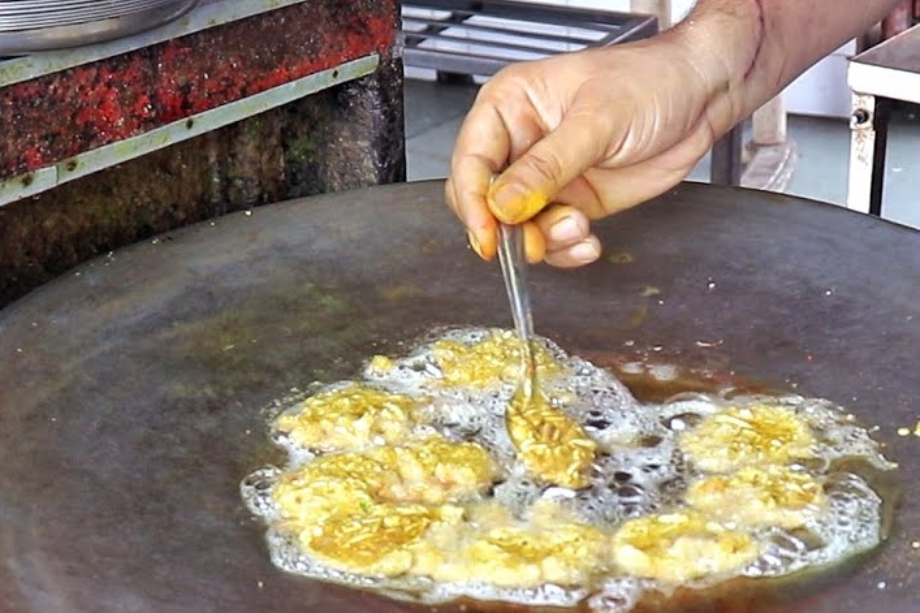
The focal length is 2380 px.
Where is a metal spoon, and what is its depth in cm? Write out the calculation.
Pixel: (532, 408)
Edges: (502, 228), (562, 484)
Size in the image = √((562 - 502)² + (484 - 228)²) = 263 px
Real size ≈ 12.3 cm
Depth = focal length · real size / size in the image = 2380 · 12.3 / 263 = 111.3 cm
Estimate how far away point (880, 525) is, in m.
1.057
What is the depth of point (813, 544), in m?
1.043
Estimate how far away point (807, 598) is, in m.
1.005
